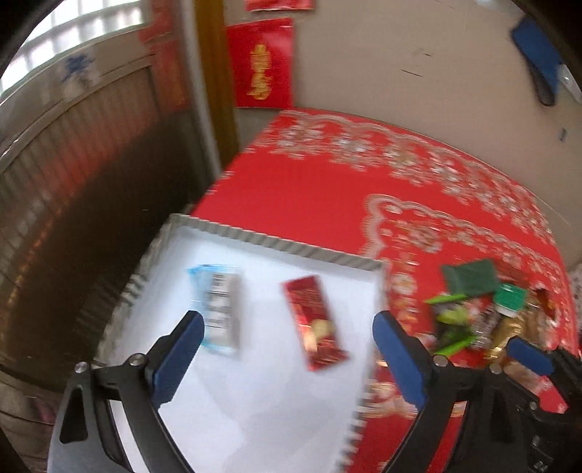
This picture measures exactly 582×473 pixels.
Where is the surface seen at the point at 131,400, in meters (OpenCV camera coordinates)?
(-0.048, 0.046, 0.044)

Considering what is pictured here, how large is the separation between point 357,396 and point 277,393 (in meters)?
0.067

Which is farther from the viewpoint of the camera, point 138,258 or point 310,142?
point 138,258

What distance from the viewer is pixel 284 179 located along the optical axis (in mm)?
312

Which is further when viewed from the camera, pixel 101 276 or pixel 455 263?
pixel 101 276

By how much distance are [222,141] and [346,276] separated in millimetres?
560

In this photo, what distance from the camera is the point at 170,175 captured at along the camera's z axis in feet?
1.547

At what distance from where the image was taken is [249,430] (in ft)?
0.450

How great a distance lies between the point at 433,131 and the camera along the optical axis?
0.429m

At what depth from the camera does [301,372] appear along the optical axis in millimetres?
168

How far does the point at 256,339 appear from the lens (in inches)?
7.26

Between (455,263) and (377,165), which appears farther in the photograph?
(377,165)

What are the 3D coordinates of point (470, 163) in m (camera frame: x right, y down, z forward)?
(0.462, -0.220, 0.389)

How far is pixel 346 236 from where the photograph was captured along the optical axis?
253 mm

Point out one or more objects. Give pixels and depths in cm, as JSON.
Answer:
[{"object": "white tray", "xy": [276, 245], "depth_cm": 20.9}, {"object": "blue-and-white pack", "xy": [218, 309], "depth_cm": 17.8}, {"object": "red pack", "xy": [315, 324], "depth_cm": 18.2}]

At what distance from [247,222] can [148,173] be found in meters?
0.318

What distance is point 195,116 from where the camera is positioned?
0.472 m

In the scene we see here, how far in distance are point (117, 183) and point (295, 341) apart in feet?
1.370
